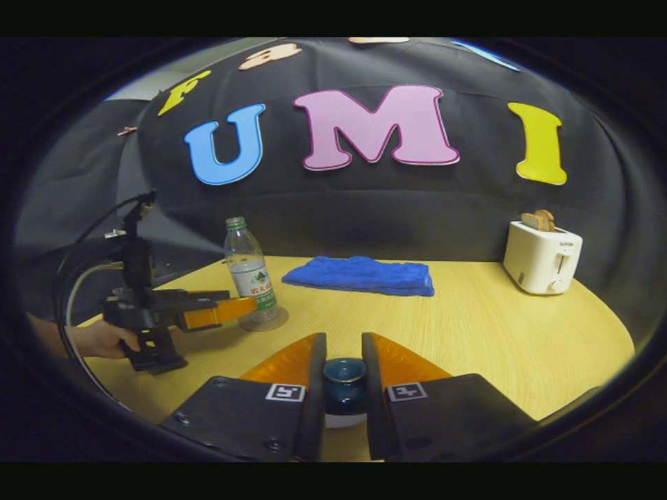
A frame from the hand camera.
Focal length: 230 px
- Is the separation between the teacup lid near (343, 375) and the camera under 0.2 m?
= Yes
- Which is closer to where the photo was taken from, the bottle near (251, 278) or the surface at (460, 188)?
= bottle near (251, 278)
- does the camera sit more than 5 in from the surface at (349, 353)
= Yes
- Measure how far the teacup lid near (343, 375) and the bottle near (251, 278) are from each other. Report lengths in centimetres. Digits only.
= 28.1
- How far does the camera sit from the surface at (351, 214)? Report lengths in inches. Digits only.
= 22.9
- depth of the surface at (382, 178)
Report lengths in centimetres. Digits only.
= 51.2
